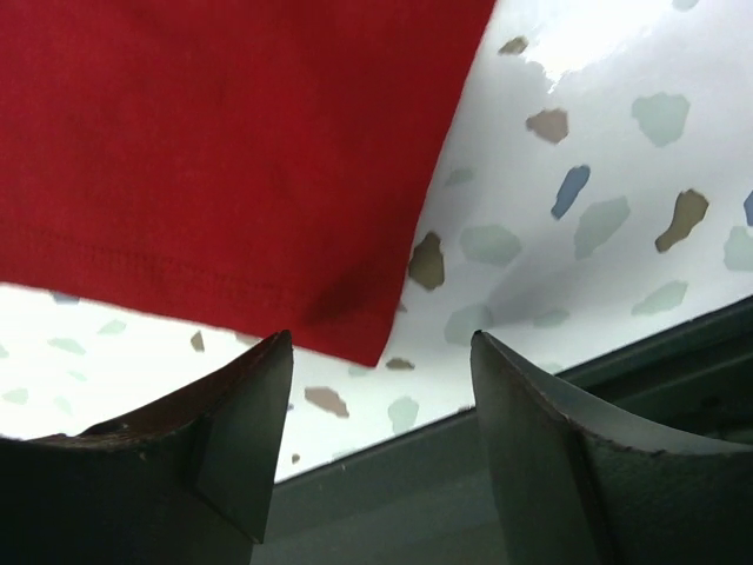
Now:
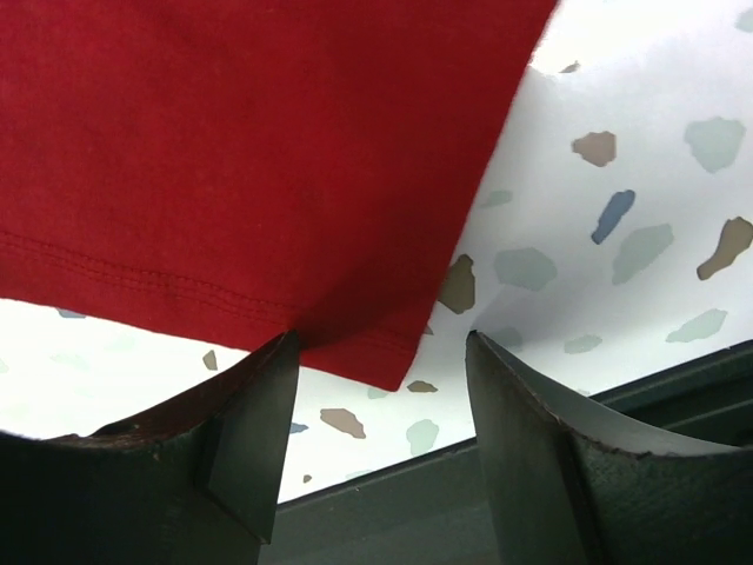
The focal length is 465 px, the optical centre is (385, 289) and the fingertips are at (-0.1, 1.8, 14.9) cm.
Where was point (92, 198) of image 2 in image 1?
[79, 185]
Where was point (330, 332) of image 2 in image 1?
[309, 310]
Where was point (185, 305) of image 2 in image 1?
[170, 286]
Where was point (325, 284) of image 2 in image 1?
[303, 263]
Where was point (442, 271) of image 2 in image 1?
[409, 251]
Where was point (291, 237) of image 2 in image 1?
[270, 218]
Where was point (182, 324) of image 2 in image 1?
[169, 304]
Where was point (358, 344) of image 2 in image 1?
[335, 322]
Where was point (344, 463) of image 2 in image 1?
[329, 442]
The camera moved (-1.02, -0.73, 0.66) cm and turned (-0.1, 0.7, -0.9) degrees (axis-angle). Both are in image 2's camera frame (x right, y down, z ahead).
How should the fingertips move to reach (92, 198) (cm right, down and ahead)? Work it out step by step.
In image 1: (79, 185)
Lens distortion: small
Corrected for the turn = (79, 185) rotated by (0.1, -0.7, 0.9) degrees = (72, 178)
Shift in x = 72 - 92 = -20 px
Pixels from centre = 72 - 385 = -313 px
Depth = (focal length × move right - pixels from centre × move ahead) / shift = (465 × (-1.02) - (-313) × 0.66) / (-20) = (-474.3 - (-206.58)) / (-20) = -267.72 / (-20) = 13.4 cm
Right of the camera ≈ -8.6 cm
Down from the camera ≈ -2.7 cm
Offset = (right, down, depth) - fingertips = (-8.6, -2.7, 13.4) - (-0.1, 1.8, 14.9) = (-8.5, -4.5, -1.5) cm
Between the fingers? no
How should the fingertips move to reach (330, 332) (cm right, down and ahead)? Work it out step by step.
In image 1: (309, 310)
Lens distortion: small
Corrected for the turn = (309, 310) rotated by (0.1, -0.7, 0.9) degrees = (303, 308)
Shift in x = 303 - 330 = -27 px
Pixels from centre = 303 - 385 = -82 px
Depth = (focal length × move right - pixels from centre × move ahead) / shift = (465 × (-1.02) - (-82) × 0.66) / (-27) = (-474.3 - (-54.12)) / (-27) = -420.18 / (-27) = 15.6 cm
Right of the camera = (x - centre x) × depth / focal length = (330 - 385) × 15.6 / 465 = -1.8 cm
Down from the camera = (y - centre y) × depth / focal length = (332 - 289) × 15.6 / 465 = 1.4 cm
Offset = (right, down, depth) - fingertips = (-1.8, 1.4, 15.6) - (-0.1, 1.8, 14.9) = (-1.7, -0.4, 0.7) cm
Between the fingers? maybe
